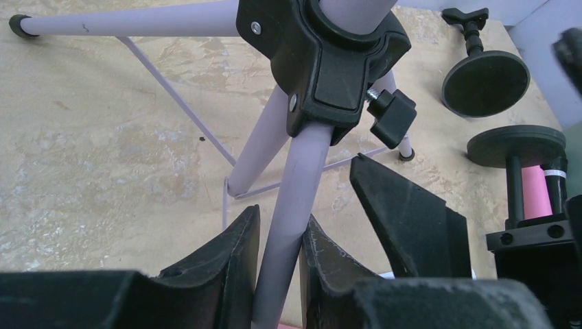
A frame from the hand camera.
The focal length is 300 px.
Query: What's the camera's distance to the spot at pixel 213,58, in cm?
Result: 34.7
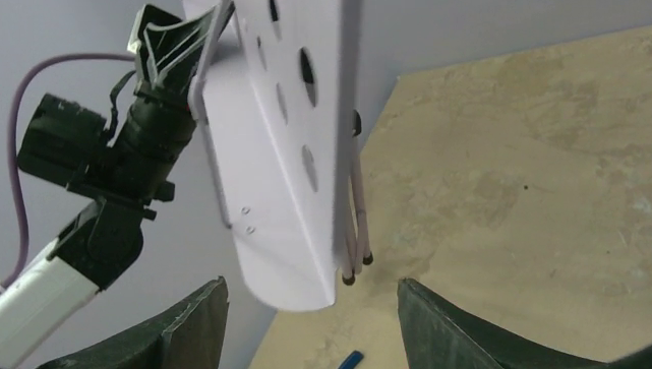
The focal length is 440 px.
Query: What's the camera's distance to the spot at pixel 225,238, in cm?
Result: 80.3
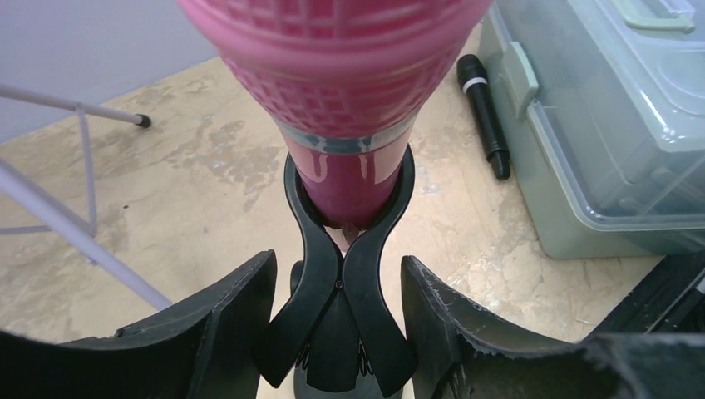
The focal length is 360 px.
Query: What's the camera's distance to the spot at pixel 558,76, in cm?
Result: 38.9
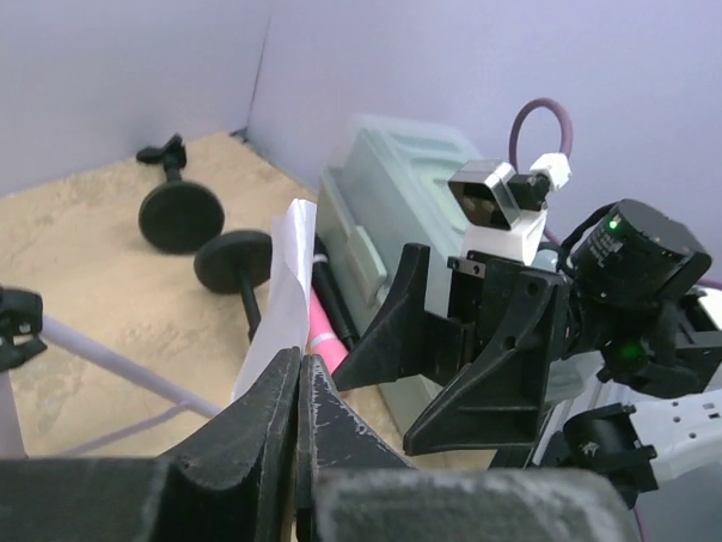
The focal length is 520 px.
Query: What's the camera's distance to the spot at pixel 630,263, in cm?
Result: 33.7
